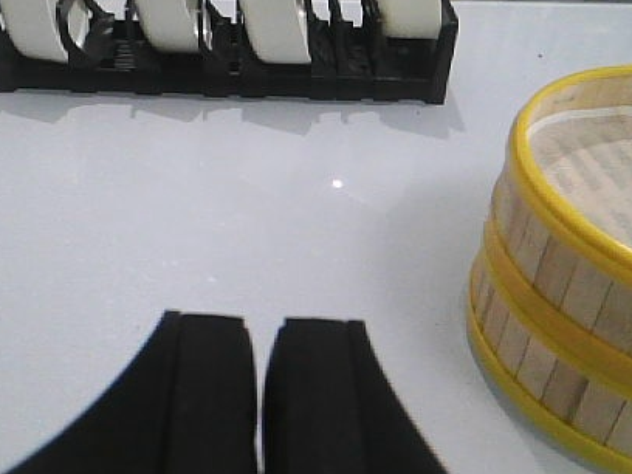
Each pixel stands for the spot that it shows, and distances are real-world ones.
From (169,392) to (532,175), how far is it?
1.030ft

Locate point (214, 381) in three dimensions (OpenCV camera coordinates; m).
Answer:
(-0.013, 0.019, 0.098)

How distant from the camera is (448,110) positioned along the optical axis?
2.228ft

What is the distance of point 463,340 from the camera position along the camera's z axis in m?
0.473

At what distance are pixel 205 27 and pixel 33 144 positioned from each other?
0.195m

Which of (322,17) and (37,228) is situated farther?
(322,17)

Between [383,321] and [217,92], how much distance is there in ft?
0.955

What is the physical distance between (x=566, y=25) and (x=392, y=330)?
1.653 feet

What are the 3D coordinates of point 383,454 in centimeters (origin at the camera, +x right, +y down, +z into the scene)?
(0.7, 2.4, 8.7)

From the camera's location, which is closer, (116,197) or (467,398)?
(467,398)

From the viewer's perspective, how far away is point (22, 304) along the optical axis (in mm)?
465

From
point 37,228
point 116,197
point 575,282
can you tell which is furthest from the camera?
point 116,197

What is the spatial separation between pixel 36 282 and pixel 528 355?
0.984 ft

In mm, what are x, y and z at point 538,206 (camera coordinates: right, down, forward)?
(106, -15, 374)

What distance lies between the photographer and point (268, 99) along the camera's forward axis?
0.673 m

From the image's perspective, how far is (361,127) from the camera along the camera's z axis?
0.648 m

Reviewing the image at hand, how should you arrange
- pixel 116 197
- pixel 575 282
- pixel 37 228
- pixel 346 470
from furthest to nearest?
pixel 116 197 > pixel 37 228 > pixel 575 282 > pixel 346 470

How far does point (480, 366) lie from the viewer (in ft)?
1.498

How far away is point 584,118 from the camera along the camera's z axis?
419mm

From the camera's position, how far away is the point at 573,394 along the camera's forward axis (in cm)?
39.9

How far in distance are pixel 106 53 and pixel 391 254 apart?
1.099ft

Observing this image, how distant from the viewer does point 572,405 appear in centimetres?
40.3

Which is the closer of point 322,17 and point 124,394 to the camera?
point 124,394
